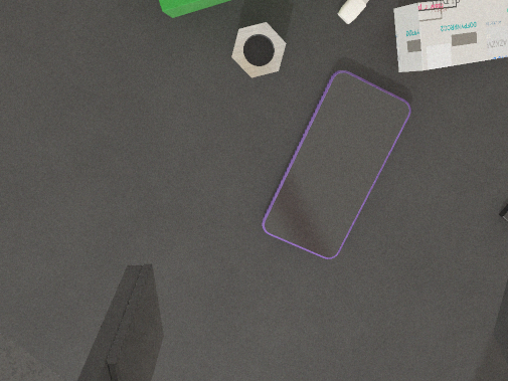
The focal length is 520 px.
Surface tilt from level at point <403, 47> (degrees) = 69
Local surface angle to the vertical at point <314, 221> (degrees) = 90
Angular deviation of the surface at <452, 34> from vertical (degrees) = 69
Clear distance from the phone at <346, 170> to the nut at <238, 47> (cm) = 4
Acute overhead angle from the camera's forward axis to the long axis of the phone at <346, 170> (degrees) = 25
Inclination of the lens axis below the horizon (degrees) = 77
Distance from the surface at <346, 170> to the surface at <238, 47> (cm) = 14
